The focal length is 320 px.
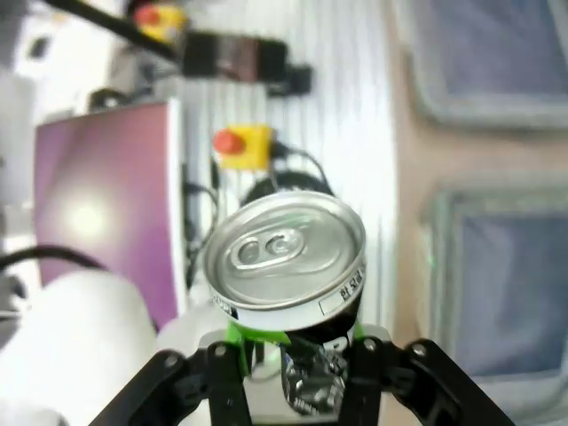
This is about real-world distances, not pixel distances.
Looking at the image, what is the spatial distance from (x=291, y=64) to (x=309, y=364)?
0.523 m

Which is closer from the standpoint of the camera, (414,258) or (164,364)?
(164,364)

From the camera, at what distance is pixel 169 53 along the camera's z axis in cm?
42.5

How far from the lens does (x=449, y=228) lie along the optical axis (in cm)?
25.2

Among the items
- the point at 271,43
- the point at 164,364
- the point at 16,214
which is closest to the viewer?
the point at 164,364

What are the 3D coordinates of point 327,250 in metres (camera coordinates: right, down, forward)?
(0.015, 0.011, 0.108)

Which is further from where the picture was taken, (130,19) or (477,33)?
(130,19)

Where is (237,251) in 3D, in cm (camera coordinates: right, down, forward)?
(-1.7, 1.2, 11.8)

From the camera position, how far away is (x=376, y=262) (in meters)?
0.477

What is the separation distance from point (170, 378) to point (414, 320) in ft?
1.029

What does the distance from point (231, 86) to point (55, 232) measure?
0.483 meters

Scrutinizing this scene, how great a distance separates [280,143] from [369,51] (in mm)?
215

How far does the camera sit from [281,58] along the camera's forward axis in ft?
1.488

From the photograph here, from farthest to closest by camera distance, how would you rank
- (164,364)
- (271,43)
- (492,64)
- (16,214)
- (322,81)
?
(16,214)
(322,81)
(271,43)
(492,64)
(164,364)

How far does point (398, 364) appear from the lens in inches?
3.81

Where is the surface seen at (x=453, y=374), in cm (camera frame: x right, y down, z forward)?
(5.2, 4.8, 8.2)

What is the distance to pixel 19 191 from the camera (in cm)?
68.1

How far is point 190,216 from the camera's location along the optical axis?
58.2cm

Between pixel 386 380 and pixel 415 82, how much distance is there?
0.238 m

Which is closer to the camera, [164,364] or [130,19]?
[164,364]

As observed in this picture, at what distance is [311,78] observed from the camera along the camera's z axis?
50.7cm

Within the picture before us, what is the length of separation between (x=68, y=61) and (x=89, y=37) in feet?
0.271

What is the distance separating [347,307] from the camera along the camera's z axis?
0.103 meters
